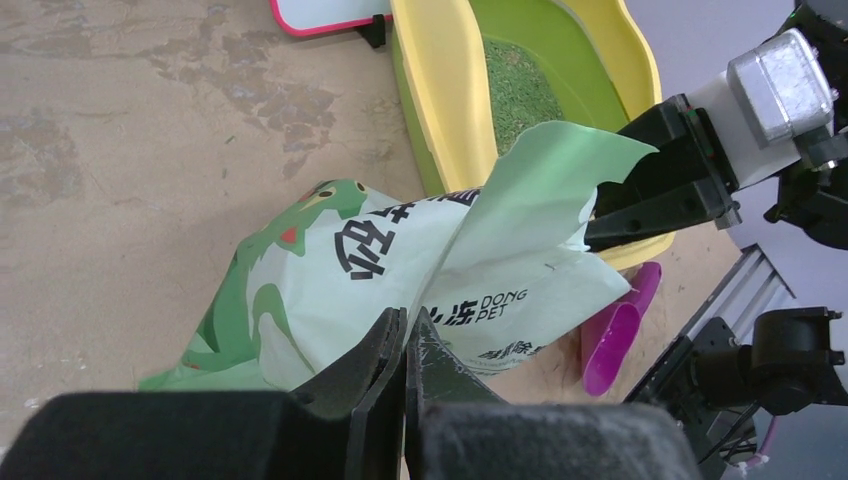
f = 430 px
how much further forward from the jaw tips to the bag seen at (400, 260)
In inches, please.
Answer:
1.9
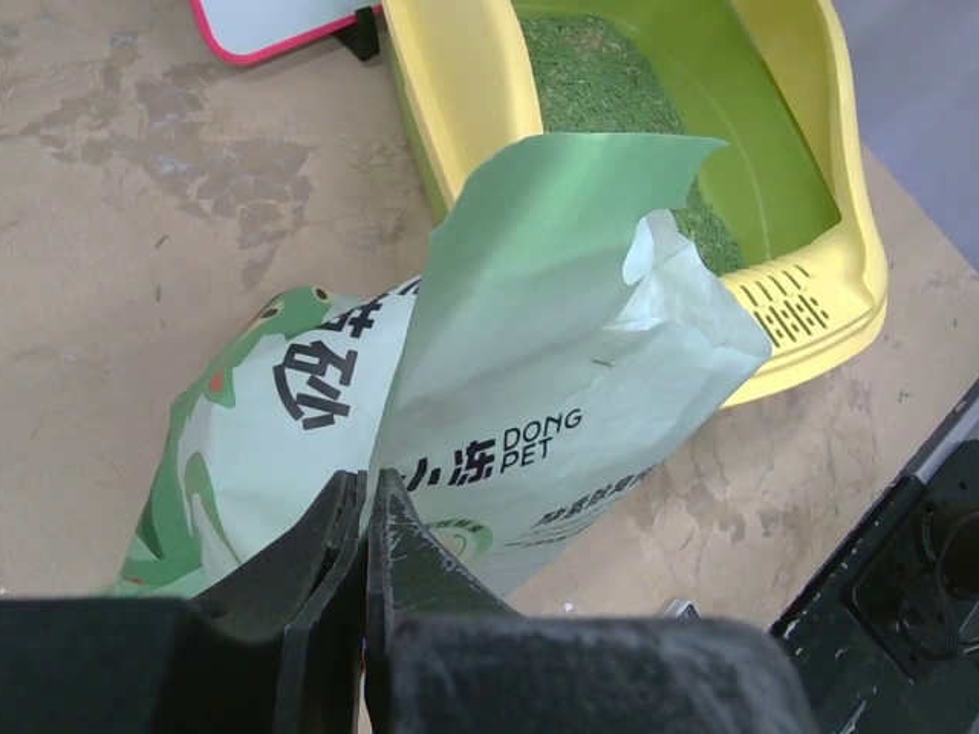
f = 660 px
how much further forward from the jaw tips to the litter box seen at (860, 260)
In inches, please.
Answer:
9.3
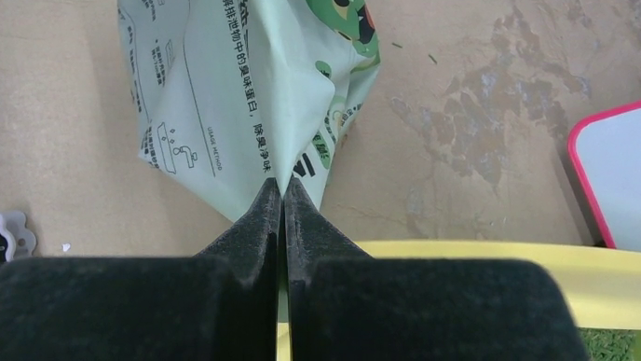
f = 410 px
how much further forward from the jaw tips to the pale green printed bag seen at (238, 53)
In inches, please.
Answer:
1.9
